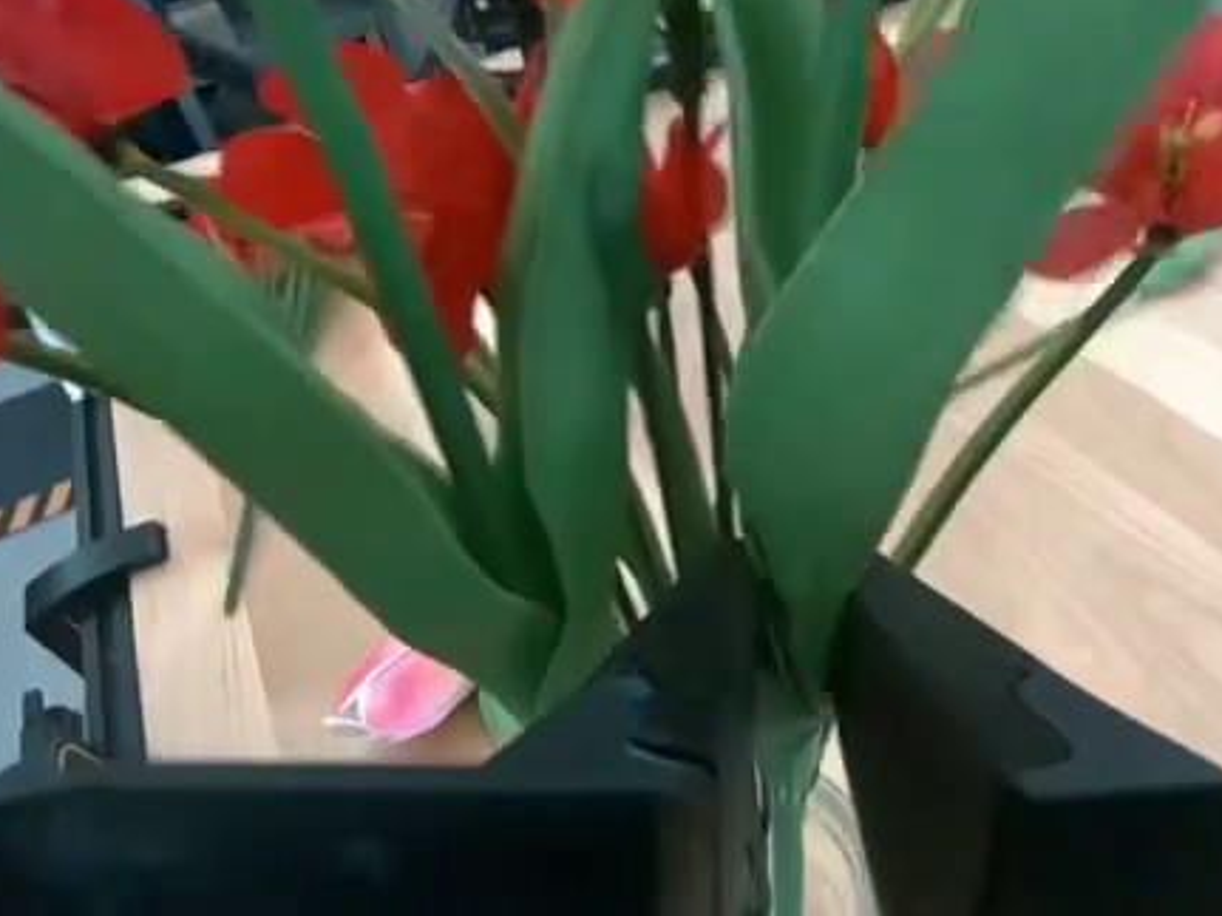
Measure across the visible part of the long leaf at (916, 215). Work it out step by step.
Physical size: about 1.6 cm
Opposite edges: (860, 182), (1019, 276)
Apparent size = sqrt((1019 - 860)^2 + (276 - 182)^2) = 185 px
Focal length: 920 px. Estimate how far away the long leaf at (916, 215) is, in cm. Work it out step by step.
Distance from the camera = focal length * physical size / apparent size = 920 * 1.6 / 185 = 8.0 cm
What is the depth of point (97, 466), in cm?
46.6
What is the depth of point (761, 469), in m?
0.091
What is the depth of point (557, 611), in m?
0.105
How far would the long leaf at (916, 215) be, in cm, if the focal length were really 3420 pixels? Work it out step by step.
Distance from the camera = focal length * physical size / apparent size = 3420 * 1.6 / 185 = 29.6 cm
